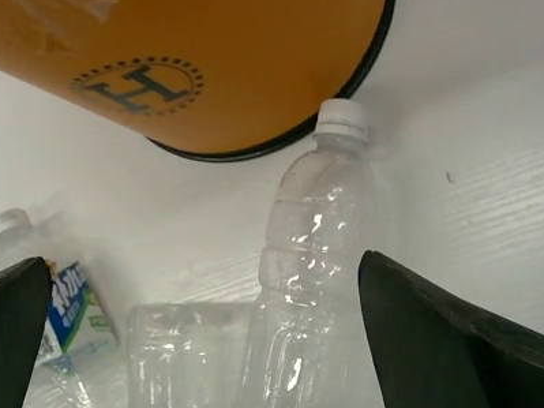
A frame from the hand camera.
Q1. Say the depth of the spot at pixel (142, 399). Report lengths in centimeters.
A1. It's 34.1 centimeters away.

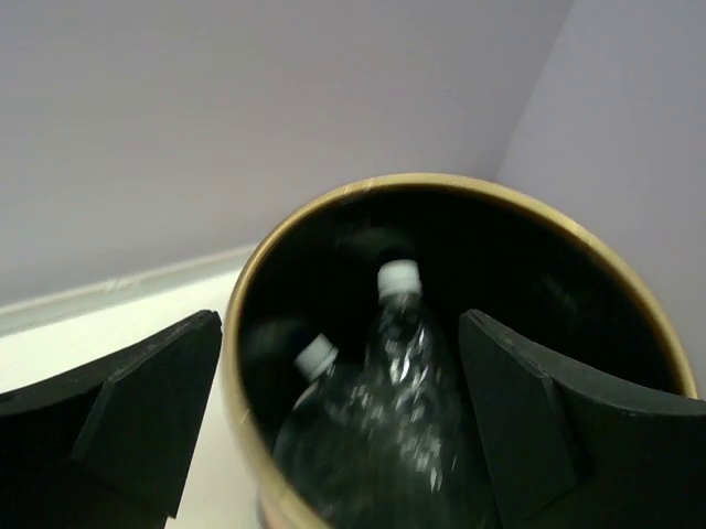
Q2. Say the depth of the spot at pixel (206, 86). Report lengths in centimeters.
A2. It's 38.5 centimeters away.

